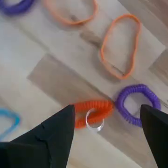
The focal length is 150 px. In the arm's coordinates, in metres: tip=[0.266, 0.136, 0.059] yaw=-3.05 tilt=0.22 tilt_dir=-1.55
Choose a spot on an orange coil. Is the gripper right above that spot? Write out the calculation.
Orange coil: pixel (93, 112)
Going straight down, the gripper lands at: (104, 90)
Gap right in the image ≈ -0.013 m
Gap up in the image ≈ -0.025 m
Image right, in the arm's axes = (cos(yaw), sin(yaw)) = (cos(-3.05), sin(-3.05)) = (-0.996, -0.091)
Image up, in the arm's axes = (-sin(yaw), cos(yaw)) = (0.091, -0.996)
Move = gap right · image right + gap up · image up = -0.013 · (-0.996, -0.091) + (-0.025) · (0.091, -0.996) = (0.011, 0.026) m
Goal = tip + move = (0.266, 0.136) + (0.011, 0.026) = (0.277, 0.162) m
Distance to move = √(0.011² + 0.026²) = 0.028 m
Lined up (within 0.02 m)? 0.028 ≥ 0.02, so no
